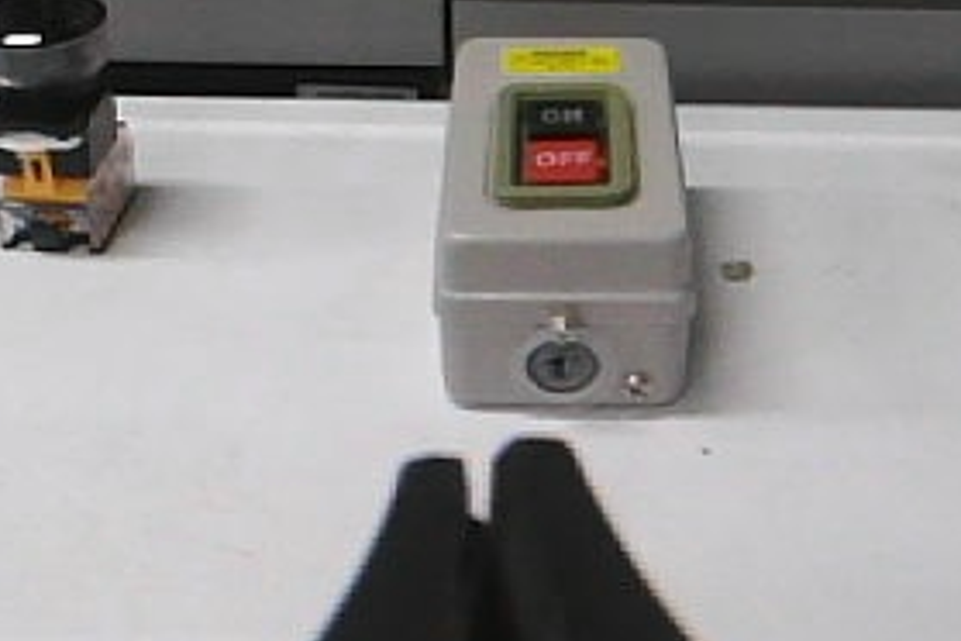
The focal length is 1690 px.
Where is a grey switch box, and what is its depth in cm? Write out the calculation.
Position in the image: (559, 218)
Endpoints: (439, 224), (694, 224)
Apparent span = 694 - 439 = 255 px
Real span ≈ 5.7 cm
Distance from the camera = focal length * real span / apparent span = 1690 * 5.7 / 255 = 37.8 cm
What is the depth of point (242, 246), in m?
0.459
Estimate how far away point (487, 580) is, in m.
0.092
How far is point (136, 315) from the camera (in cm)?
43.3
